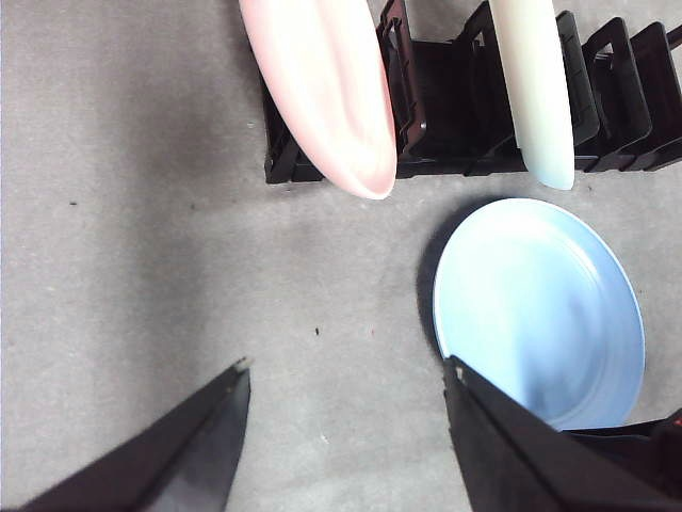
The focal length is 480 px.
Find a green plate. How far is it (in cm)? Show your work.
Location: (532, 85)
Opposite edges: (509, 99), (567, 87)
Size in the image = √((567 - 509)² + (99 - 87)²) = 59 px
Actual size ≈ 3.5 cm
Depth = focal length · actual size / size in the image = 480 · 3.5 / 59 = 28.5 cm
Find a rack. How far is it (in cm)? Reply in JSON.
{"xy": [448, 97], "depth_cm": 41.6}
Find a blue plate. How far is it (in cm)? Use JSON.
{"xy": [539, 305], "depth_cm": 41.7}
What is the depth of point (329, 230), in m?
0.368
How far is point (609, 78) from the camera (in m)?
0.430
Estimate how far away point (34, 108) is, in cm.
31.7
